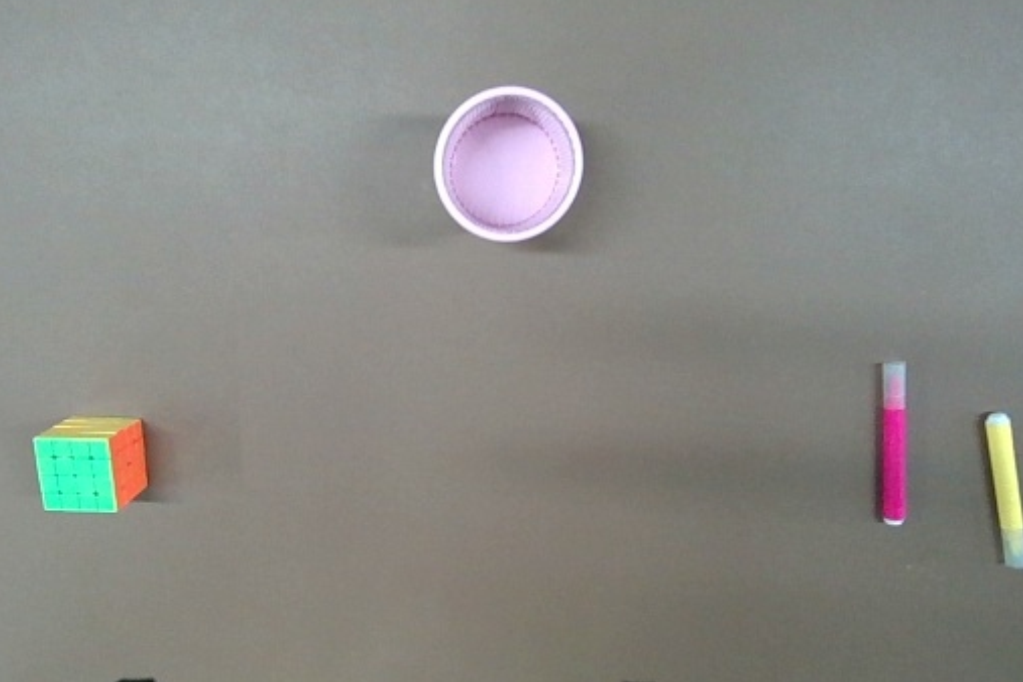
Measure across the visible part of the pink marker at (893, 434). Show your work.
Actual size ≈ 12.8 cm
Endpoints: (893, 362), (893, 523)
Size in pixels = 523 - 362 = 161 px
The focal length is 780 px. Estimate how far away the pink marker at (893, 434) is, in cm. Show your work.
Distance from the camera = focal length × actual size / size in pixels = 780 × 12.8 / 161 = 62.0 cm
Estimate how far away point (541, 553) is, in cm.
64.5
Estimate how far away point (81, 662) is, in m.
0.70
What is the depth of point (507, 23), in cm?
53.2
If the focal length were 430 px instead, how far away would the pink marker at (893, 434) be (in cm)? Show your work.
Distance from the camera = focal length × actual size / size in pixels = 430 × 12.8 / 161 = 34.2 cm
